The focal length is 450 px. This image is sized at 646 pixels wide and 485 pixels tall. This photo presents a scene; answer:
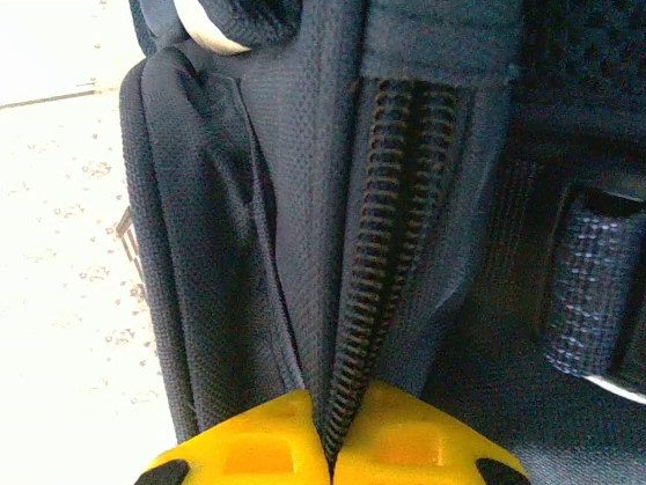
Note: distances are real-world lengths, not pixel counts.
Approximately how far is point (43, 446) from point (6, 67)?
1.869 ft

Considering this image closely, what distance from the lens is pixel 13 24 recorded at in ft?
1.811

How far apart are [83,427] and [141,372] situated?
0.117 metres

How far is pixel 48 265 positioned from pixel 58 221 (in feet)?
0.243

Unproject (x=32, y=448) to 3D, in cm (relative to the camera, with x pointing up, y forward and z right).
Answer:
(-31.8, 69.6, -44.7)

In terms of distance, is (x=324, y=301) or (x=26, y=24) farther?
(x=26, y=24)

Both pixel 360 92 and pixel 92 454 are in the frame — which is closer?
pixel 360 92

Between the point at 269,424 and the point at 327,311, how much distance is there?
0.068ft

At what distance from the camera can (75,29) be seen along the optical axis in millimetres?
604

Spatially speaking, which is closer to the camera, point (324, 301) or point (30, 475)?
point (324, 301)

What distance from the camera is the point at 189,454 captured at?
0.216 ft

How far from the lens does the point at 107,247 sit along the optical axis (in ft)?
2.553

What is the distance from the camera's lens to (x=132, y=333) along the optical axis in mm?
782

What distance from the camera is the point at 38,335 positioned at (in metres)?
0.717

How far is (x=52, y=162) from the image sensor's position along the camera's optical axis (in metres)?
0.752

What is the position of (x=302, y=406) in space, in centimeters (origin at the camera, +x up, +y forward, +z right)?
(-2.9, 8.1, -0.4)

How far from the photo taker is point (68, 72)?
70.9 centimetres
